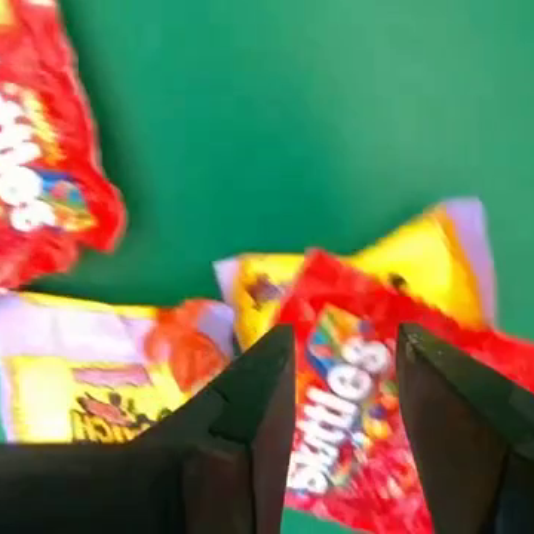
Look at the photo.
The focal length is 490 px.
fingers to the candy at (358, 377) forward along the approach axis: 0.009m
the candy at (358, 377) lateral position vs fingertips: 0.003m to the right
EE-frame vertical error the candy at (358, 377): 0.014m down
